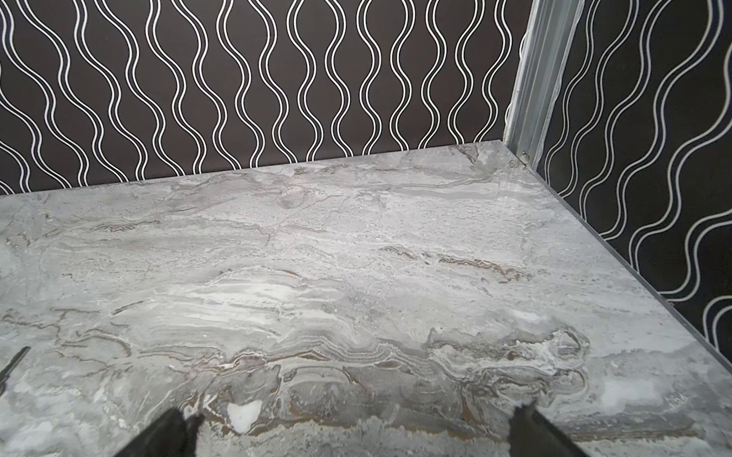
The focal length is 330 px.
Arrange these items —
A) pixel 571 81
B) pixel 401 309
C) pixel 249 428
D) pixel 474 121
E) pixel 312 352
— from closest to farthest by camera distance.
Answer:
pixel 249 428
pixel 312 352
pixel 401 309
pixel 571 81
pixel 474 121

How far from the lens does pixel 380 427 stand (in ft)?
0.615

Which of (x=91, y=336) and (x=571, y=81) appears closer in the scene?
(x=91, y=336)

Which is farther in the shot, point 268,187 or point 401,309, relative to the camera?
point 268,187

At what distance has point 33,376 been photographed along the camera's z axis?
21.5 cm

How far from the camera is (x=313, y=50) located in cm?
40.9

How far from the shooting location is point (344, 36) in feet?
1.331

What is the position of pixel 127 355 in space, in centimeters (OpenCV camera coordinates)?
(-17.2, 8.6, 22.6)

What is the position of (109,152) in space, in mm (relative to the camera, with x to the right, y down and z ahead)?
(-358, -99, 441)

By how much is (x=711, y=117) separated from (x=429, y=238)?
0.224 meters

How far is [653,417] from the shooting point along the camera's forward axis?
19.0 centimetres

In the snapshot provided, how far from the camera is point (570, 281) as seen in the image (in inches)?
10.49

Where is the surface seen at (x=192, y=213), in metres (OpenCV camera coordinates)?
(-0.194, -0.016, 0.358)

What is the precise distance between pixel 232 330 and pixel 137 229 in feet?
0.624

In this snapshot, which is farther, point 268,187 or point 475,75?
point 475,75

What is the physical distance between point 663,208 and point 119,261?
501 millimetres

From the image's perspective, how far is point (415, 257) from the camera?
29.4 cm

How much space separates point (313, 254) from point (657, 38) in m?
0.346

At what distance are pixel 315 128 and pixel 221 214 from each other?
179 mm

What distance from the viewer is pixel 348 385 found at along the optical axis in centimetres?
20.6

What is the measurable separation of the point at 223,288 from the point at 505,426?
0.224m

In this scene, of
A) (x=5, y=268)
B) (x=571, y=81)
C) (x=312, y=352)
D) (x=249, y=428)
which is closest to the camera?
(x=249, y=428)

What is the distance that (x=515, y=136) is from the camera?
487 mm
